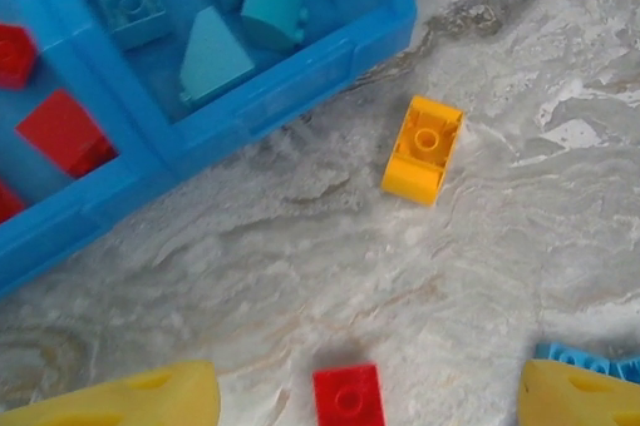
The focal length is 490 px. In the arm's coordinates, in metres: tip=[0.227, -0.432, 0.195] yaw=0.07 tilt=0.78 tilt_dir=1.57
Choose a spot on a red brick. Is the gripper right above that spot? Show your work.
Red brick: pixel (349, 401)
Where the gripper would land: (346, 379)
Gap right in the image ≈ 0.001 m
Gap up in the image ≈ -0.010 m
Image right, in the arm's axes = (cos(yaw), sin(yaw)) = (cos(0.07), sin(0.07)) = (0.998, 0.070)
Image up, in the arm's axes = (-sin(yaw), cos(yaw)) = (-0.070, 0.998)
Move = gap right * image right + gap up * image up = 0.001 * (0.998, 0.070) + (-0.010) * (-0.070, 0.998) = (0.002, -0.010) m
New position = tip + move = (0.227, -0.432) + (0.002, -0.010) = (0.229, -0.442) m
Length of the move = sqrt(0.002^2 + (-0.010)^2) = 0.010 m
Lined up (within 0.02 m)? 0.010 < 0.02, so yes
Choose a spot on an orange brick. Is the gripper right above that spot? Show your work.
Orange brick: pixel (423, 149)
Where the gripper would land: (346, 379)
Gap right in the image ≈ 0.041 m
Gap up in the image ≈ 0.121 m
Image right, in the arm's axes = (cos(yaw), sin(yaw)) = (cos(0.07), sin(0.07)) = (0.998, 0.070)
Image up, in the arm's axes = (-sin(yaw), cos(yaw)) = (-0.070, 0.998)
Move = gap right * image right + gap up * image up = 0.041 * (0.998, 0.070) + 0.121 * (-0.070, 0.998) = (0.032, 0.124) m
New position = tip + move = (0.227, -0.432) + (0.032, 0.124) = (0.259, -0.308) m
Length of the move = sqrt(0.032^2 + 0.124^2) = 0.128 m
Lined up (within 0.02 m)? 0.128 >= 0.02, so no
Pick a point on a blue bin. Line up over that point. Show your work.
Blue bin: pixel (380, 39)
Where the gripper would land: (346, 379)
Gap right in the image ≈ 0.015 m
Gap up in the image ≈ 0.169 m
Image right, in the arm's axes = (cos(yaw), sin(yaw)) = (cos(0.07), sin(0.07)) = (0.998, 0.070)
Image up, in the arm's axes = (-sin(yaw), cos(yaw)) = (-0.070, 0.998)
Move = gap right * image right + gap up * image up = 0.015 * (0.998, 0.070) + 0.169 * (-0.070, 0.998) = (0.003, 0.170) m
New position = tip + move = (0.227, -0.432) + (0.003, 0.170) = (0.230, -0.262) m
Length of the move = sqrt(0.003^2 + 0.170^2) = 0.170 m
Lined up before the move (within 0.02 m)? 0.170 >= 0.02, so no
